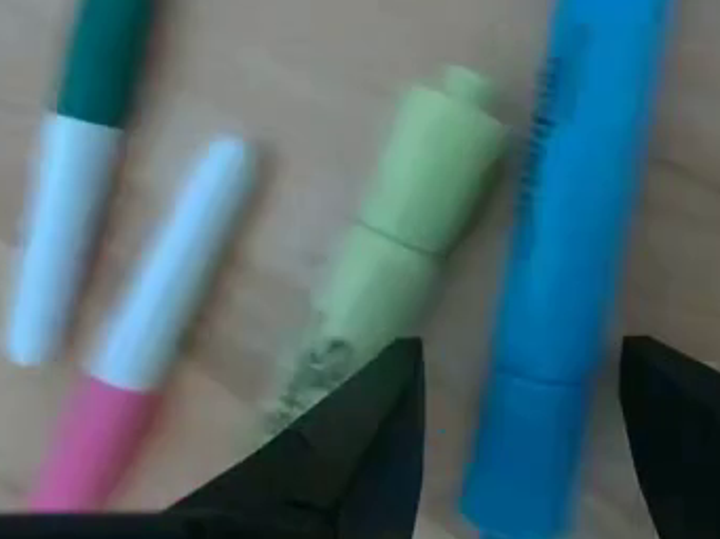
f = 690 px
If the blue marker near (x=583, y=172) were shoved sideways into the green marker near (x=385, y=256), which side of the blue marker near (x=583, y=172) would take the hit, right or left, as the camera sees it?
Left.
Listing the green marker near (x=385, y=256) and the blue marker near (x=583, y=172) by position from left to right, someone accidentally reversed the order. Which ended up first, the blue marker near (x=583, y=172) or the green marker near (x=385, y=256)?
The blue marker.
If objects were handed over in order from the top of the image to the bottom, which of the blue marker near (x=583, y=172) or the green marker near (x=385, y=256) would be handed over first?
The blue marker.
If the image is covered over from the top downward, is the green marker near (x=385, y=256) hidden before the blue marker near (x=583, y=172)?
No.
